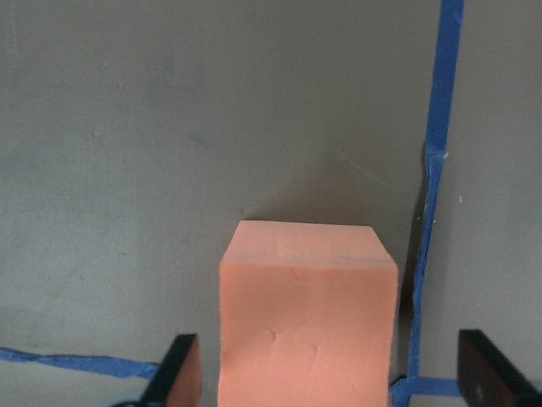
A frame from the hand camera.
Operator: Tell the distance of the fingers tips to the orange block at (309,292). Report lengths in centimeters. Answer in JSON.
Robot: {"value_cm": 3.0}
